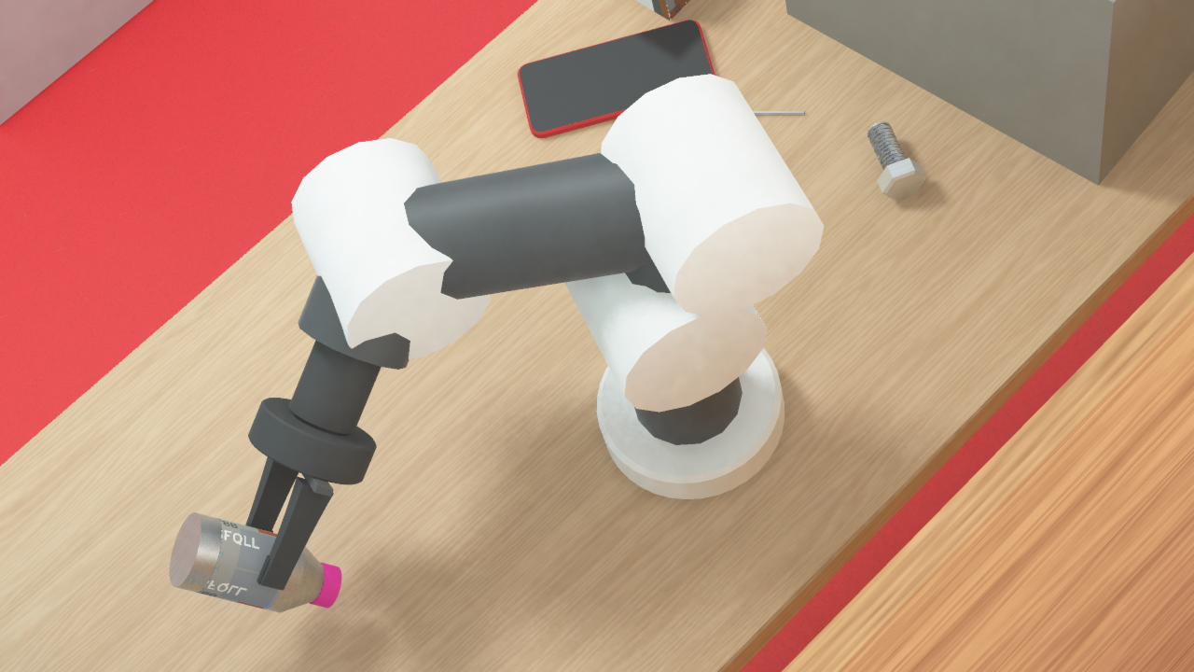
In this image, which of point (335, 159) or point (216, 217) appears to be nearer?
point (335, 159)

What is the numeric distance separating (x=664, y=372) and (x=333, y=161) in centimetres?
26.4

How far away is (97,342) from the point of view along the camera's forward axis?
2.455 metres

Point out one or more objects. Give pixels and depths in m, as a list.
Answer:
- phone (608, 77): 1.641 m

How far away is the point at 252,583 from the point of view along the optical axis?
1.364m

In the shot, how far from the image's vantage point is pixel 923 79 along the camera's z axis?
5.189 feet

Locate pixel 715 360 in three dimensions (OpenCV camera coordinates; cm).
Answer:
(7.7, 1.6, 131.2)

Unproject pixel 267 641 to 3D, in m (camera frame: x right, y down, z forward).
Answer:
(-0.239, 0.221, 1.452)

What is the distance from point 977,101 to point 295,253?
0.554m

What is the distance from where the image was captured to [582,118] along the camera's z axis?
1.625 m

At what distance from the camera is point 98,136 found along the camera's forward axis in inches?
102.96

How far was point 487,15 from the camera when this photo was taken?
8.547ft

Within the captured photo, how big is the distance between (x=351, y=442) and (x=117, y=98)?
1.419 m

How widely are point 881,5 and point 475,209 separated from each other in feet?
1.396

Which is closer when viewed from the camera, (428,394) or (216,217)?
(428,394)

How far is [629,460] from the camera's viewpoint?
1.437m

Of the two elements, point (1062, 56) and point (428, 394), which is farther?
point (428, 394)

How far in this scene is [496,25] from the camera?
2594 millimetres
